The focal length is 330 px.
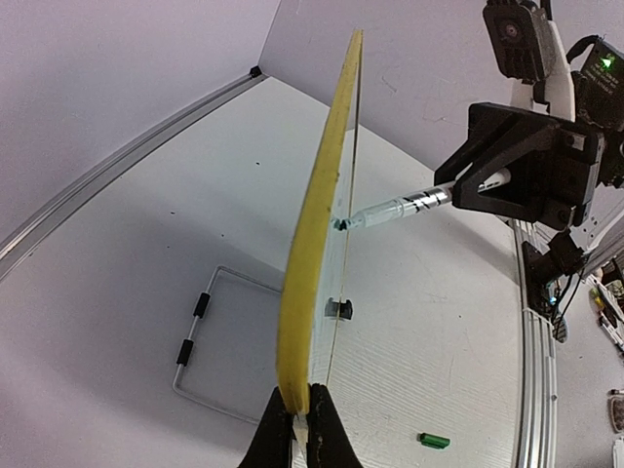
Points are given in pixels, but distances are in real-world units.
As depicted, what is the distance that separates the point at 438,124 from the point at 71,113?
0.696m

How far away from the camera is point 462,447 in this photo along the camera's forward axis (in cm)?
33.6

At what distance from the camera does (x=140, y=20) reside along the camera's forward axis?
13.74 inches

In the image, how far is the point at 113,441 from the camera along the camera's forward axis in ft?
0.755

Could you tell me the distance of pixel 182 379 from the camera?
0.294 m

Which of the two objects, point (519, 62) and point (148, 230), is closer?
point (519, 62)

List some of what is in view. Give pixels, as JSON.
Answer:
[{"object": "wire stand", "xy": [201, 305]}]

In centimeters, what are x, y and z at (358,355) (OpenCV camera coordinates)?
(6.6, 15.4, 37.8)

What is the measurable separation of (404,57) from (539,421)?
2.431 ft

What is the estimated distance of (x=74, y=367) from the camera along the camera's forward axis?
25.6 centimetres

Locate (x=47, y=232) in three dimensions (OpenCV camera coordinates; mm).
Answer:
(-319, 5, 328)

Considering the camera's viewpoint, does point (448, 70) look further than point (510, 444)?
Yes

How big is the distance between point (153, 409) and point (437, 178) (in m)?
0.311

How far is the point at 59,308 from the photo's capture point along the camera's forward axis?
0.283 meters

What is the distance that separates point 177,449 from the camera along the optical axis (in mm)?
249

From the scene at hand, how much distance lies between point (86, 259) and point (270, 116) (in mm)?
437

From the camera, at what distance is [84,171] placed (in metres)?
0.412

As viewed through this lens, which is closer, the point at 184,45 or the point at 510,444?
the point at 510,444
